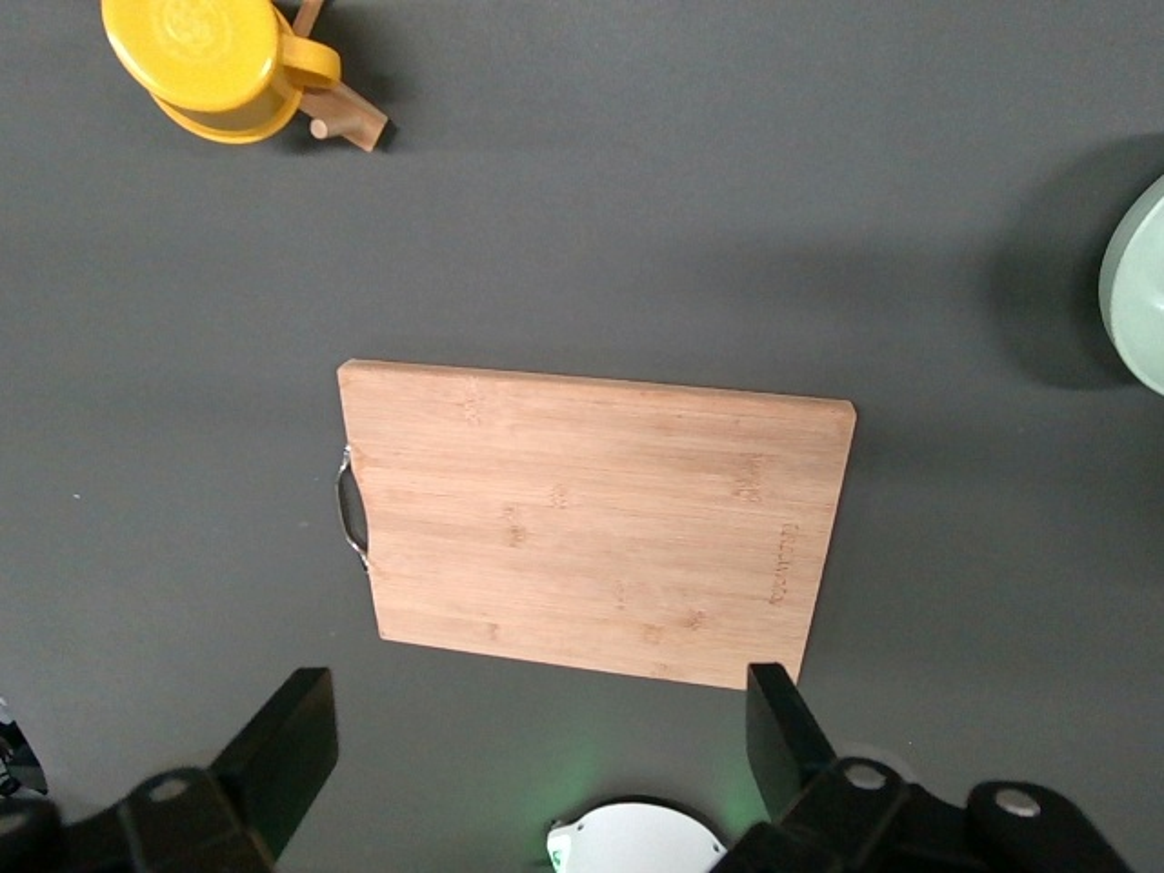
(1) I'm curious how wide the cutting board is. (in cm) Format: JSON
Solution: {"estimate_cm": 32.3}
